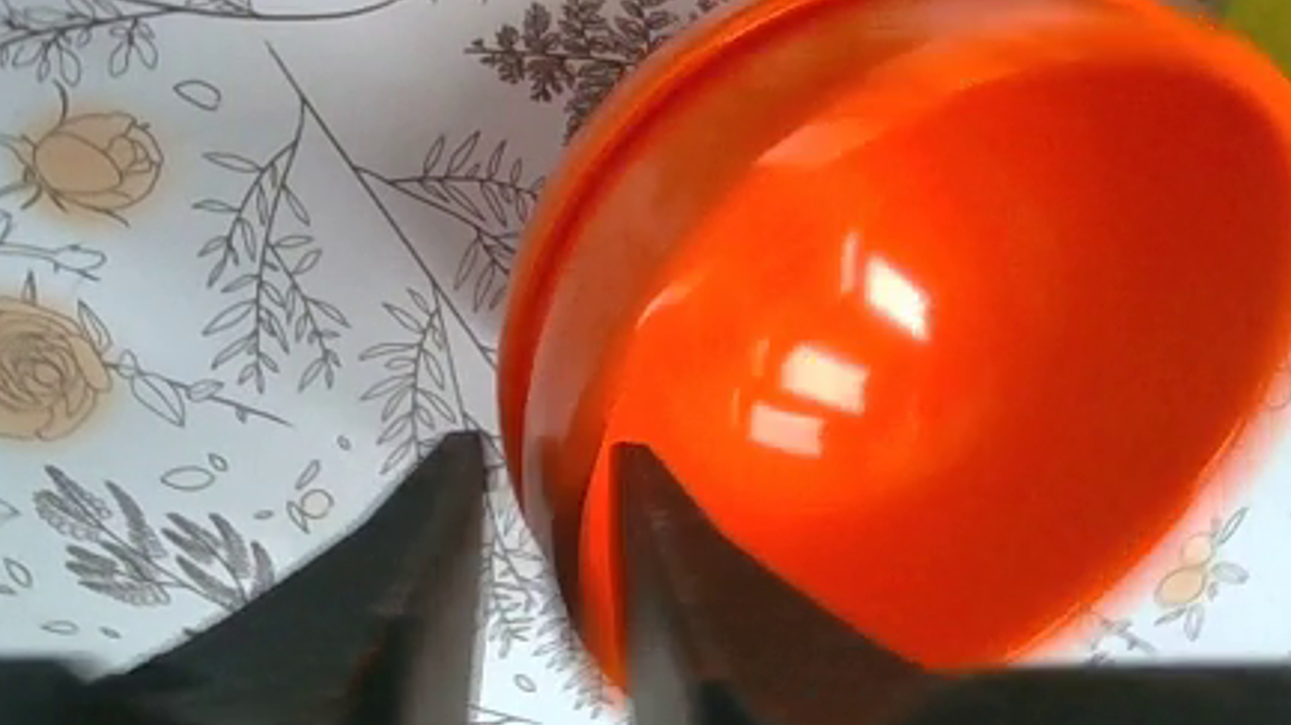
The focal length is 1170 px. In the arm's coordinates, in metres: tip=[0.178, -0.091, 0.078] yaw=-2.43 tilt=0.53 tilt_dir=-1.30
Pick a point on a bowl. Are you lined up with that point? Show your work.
Bowl: at (937, 317)
Spot straight below the gripper: (544, 468)
Gap right in the picture ≈ 0.071 m
Gap up in the picture ≈ 0.002 m
Picture right, in the arm's axes = (cos(yaw), sin(yaw)) = (cos(-2.43), sin(-2.43)) = (-0.757, -0.653)
Picture up, in the arm's axes = (-sin(yaw), cos(yaw)) = (0.653, -0.757)
Move = gap right × picture right + gap up × picture up = 0.071 × (-0.757, -0.653) + 0.002 × (0.653, -0.757) = (-0.052, -0.048) m
Goal = tip + move = (0.178, -0.091) + (-0.052, -0.048) = (0.126, -0.139) m
Length of the move = √((-0.052)² + (-0.048)²) = 0.071 m
Lined up (within 0.02 m)? 0.071 ≥ 0.02, so no
